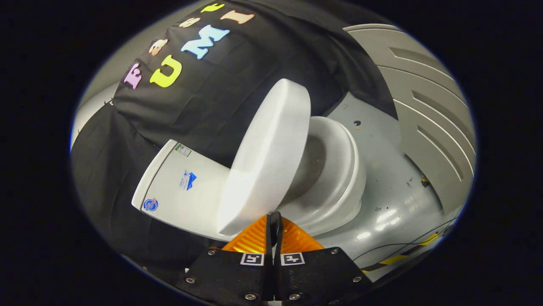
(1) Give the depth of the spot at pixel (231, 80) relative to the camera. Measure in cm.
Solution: Approx. 80.3 cm.
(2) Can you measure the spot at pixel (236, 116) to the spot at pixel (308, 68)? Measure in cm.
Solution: Approx. 68.6 cm.
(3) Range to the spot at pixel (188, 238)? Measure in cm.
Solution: Approx. 88.0 cm.
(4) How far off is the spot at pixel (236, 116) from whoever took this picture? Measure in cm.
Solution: Approx. 96.7 cm.
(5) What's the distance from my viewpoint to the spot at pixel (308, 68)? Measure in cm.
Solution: Approx. 78.4 cm.
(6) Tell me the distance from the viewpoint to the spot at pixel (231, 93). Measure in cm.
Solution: Approx. 86.0 cm.
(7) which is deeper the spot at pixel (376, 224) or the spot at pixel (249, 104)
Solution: The spot at pixel (249, 104).
